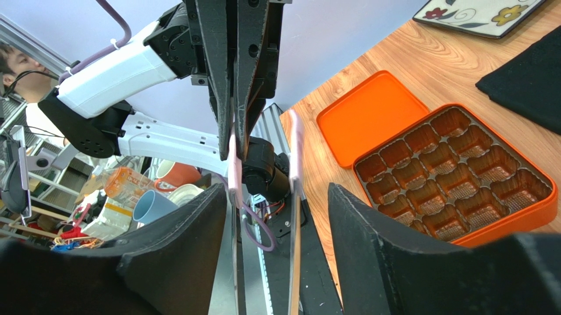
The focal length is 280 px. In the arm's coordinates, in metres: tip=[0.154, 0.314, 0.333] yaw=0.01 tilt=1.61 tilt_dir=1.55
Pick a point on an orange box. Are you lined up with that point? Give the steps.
Orange box: at (447, 178)
Where the gripper would land if it went straight down: (426, 314)
Error right in the picture ≈ 0.086 m
Error up in the picture ≈ 0.146 m
Picture right, in the arm's axes = (cos(yaw), sin(yaw)) = (cos(0.01), sin(0.01)) = (1.000, 0.010)
Picture up, in the arm's axes = (-sin(yaw), cos(yaw)) = (-0.010, 1.000)
Move = error right × picture right + error up × picture up = 0.086 × (1.000, 0.010) + 0.146 × (-0.010, 1.000) = (0.085, 0.147) m
Target = tip + move = (0.154, 0.314) + (0.085, 0.147) = (0.239, 0.461) m
Distance to move = √(0.085² + 0.147²) = 0.170 m
Lined up (within 0.02 m)? 0.170 ≥ 0.02, so no
